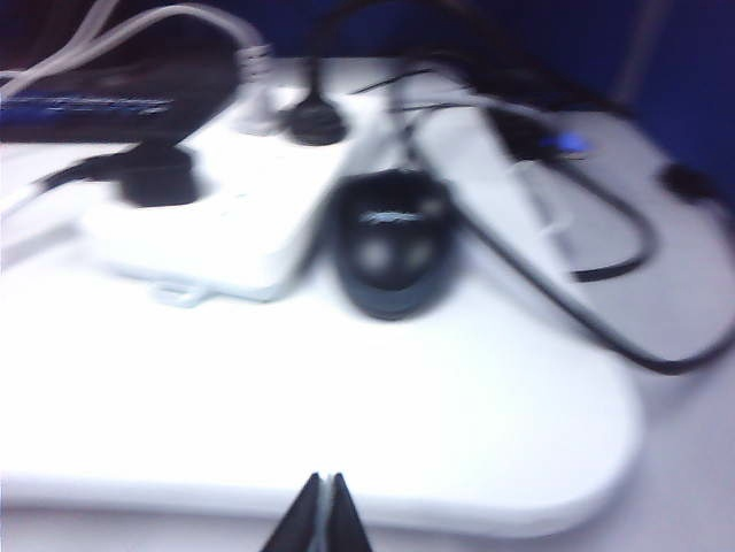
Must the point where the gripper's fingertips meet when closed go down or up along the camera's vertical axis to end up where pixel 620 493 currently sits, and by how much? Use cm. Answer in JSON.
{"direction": "down", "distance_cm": 5.3}

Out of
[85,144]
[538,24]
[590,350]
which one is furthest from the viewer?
[538,24]

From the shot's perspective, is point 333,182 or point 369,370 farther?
point 333,182

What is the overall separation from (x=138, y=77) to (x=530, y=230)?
331 mm

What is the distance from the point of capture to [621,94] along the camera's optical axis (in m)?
0.562

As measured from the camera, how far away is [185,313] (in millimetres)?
213

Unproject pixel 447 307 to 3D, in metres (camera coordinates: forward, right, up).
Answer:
(0.219, 0.031, -0.014)

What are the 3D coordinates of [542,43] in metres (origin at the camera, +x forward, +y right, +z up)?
(0.547, 0.176, 0.241)

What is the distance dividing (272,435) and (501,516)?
74mm

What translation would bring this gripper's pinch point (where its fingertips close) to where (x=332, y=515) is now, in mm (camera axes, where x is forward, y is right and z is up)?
(-11, 2, -2)

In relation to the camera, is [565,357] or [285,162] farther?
[285,162]

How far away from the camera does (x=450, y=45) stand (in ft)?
1.735

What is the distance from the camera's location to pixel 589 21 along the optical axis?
0.532 metres

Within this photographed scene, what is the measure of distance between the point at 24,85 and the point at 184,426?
1.063ft

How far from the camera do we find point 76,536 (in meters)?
0.181

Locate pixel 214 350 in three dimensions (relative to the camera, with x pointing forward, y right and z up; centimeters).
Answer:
(19.8, -6.1, -2.9)

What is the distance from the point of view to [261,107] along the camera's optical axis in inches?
11.63

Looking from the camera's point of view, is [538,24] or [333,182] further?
[538,24]

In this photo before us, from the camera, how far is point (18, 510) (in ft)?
0.616

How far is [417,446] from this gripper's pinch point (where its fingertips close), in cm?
7.8

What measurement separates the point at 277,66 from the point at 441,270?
1.204 feet

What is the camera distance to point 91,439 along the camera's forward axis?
0.167 m

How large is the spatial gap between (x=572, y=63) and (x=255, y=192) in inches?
17.80

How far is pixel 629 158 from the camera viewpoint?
19.18 inches

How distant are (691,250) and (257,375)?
0.329 m

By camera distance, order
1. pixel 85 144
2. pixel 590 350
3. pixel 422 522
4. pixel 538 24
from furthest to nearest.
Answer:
pixel 538 24 → pixel 85 144 → pixel 590 350 → pixel 422 522

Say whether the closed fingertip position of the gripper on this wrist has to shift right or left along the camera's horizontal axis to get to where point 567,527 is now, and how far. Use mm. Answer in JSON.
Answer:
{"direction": "right", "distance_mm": 66}
